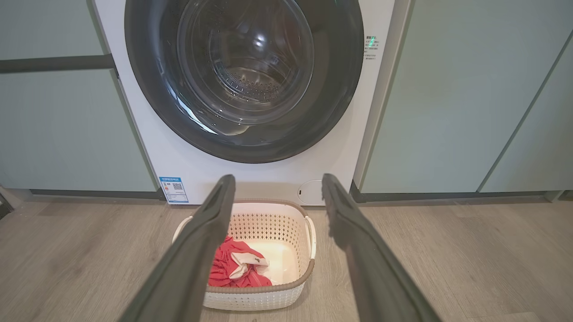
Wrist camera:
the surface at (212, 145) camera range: 56.9 cm
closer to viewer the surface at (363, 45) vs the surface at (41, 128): The surface at (363, 45)
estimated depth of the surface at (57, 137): 59.7 cm
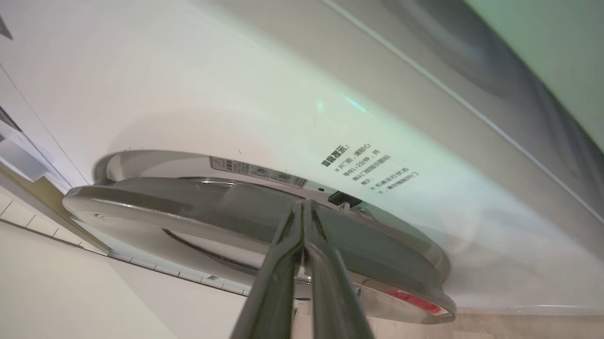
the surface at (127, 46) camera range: 8.8 cm
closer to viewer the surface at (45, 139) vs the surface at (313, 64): The surface at (313, 64)
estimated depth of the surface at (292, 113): 9.8 cm
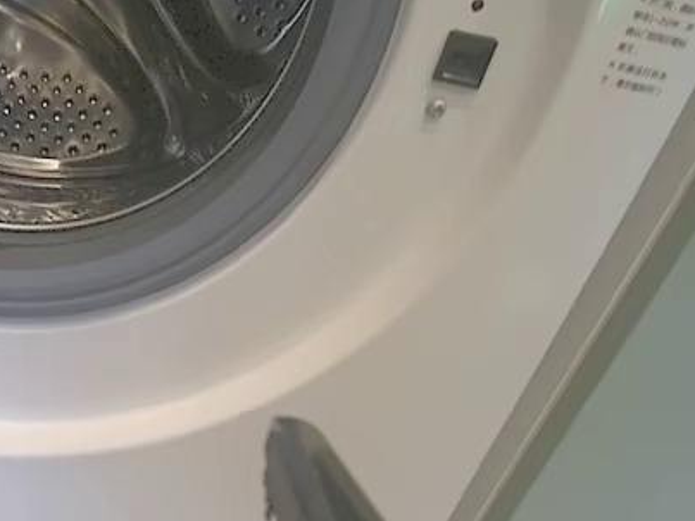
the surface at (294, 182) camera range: 41.7 cm
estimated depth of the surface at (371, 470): 49.6 cm
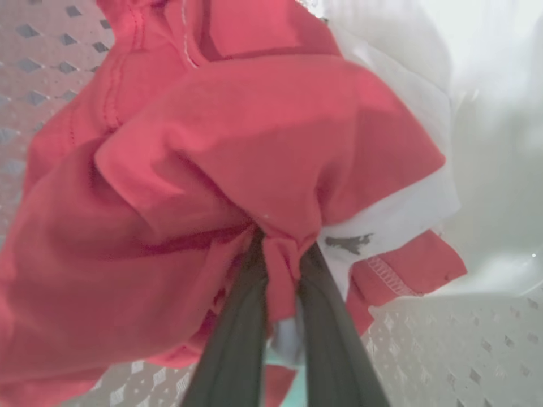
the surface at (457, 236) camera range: 16.8 cm
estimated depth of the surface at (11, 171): 12.7 cm
